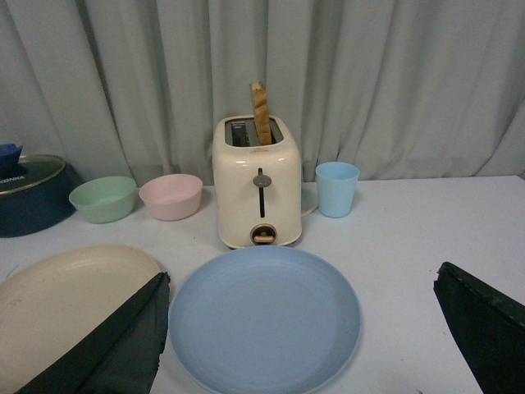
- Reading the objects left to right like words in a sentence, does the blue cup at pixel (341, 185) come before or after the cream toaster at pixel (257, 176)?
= after
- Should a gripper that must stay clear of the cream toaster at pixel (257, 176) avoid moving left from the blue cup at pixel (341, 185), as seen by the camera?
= yes
